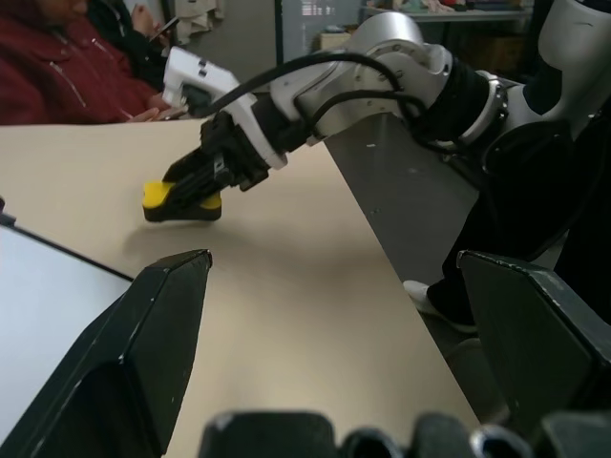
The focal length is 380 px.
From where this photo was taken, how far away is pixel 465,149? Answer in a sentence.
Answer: The estimated depth of pixel 465,149 from the camera is 30.4 cm.
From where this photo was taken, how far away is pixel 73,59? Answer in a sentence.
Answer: The estimated depth of pixel 73,59 from the camera is 88.6 cm.
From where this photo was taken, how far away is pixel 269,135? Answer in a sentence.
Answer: The estimated depth of pixel 269,135 from the camera is 28.5 cm.
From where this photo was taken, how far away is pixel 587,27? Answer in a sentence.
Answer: The estimated depth of pixel 587,27 from the camera is 22.8 cm.
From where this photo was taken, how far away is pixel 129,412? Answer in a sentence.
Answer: The estimated depth of pixel 129,412 from the camera is 6.3 cm.
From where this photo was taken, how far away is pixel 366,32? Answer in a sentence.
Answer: The estimated depth of pixel 366,32 from the camera is 25.7 cm.
